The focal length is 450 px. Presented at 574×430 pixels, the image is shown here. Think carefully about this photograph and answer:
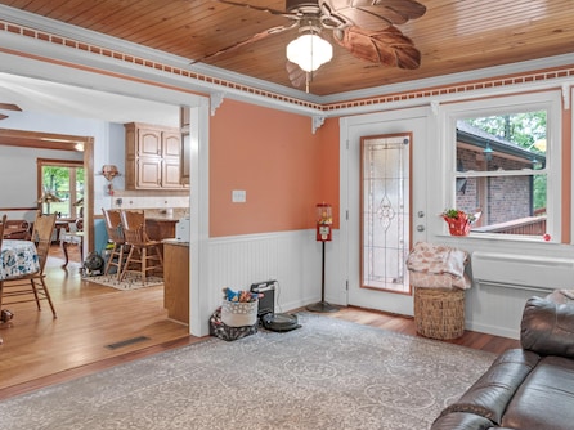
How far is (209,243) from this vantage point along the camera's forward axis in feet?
13.9

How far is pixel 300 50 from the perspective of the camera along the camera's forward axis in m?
2.27

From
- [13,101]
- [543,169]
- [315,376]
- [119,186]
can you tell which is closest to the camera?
[315,376]

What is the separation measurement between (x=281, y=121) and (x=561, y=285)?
3.13m

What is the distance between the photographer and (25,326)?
181 inches

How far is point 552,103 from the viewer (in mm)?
3702

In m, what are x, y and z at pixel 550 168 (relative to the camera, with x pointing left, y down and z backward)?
(-2.31, -0.41, -3.77)

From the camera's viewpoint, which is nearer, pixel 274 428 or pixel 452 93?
pixel 274 428

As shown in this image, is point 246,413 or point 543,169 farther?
point 543,169

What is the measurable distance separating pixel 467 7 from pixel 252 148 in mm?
2498

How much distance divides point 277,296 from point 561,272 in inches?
109

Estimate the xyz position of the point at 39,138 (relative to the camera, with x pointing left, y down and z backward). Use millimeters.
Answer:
(4189, -1313, -7908)

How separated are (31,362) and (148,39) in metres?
2.64

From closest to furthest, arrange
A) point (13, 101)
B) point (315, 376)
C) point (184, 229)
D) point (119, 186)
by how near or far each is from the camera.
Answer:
point (315, 376)
point (184, 229)
point (13, 101)
point (119, 186)

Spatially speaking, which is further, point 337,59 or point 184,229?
point 184,229

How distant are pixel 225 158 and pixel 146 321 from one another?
6.09ft

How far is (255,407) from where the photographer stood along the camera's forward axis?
108 inches

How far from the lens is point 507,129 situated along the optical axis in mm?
4064

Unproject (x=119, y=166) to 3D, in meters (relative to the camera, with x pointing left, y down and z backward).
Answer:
(3.02, -0.88, -8.32)

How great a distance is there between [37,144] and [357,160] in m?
6.72

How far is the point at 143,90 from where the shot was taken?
3786mm

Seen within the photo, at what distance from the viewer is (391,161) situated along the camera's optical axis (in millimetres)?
4814

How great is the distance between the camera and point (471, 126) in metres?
4.28
